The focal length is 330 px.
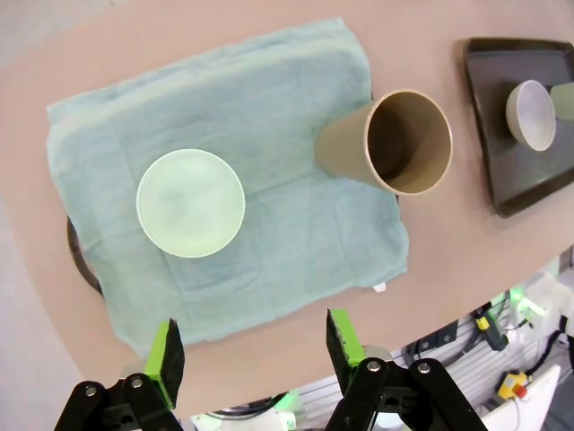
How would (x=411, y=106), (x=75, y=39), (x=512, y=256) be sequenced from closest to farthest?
(x=411, y=106) < (x=75, y=39) < (x=512, y=256)

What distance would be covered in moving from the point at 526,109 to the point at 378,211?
1.114 ft

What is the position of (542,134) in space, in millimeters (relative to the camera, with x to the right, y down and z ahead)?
(437, -146, 403)

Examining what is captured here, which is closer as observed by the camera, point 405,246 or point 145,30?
point 145,30

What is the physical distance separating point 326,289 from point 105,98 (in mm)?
371

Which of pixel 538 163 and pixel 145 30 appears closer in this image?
pixel 145 30

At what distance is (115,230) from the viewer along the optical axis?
1.213 ft

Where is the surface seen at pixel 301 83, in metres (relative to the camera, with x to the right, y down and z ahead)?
(0.026, -0.165, 0.365)

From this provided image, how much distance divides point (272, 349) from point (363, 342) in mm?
141

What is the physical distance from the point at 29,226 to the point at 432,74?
1.993ft

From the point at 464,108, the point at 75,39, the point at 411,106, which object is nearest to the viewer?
the point at 411,106

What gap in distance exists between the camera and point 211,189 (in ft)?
1.208

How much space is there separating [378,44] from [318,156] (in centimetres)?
18.3

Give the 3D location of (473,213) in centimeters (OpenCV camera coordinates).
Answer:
(30.4, -1.4, 45.3)

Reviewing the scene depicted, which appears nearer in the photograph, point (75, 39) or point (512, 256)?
point (75, 39)

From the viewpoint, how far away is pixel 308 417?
0.653 metres

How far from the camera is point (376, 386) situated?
0.088 metres

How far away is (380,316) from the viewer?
46.0cm

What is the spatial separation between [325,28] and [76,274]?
0.461 m

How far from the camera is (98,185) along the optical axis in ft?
1.163

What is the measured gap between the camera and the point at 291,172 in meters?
0.390

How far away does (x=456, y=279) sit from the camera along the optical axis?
472 mm

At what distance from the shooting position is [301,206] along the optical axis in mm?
400
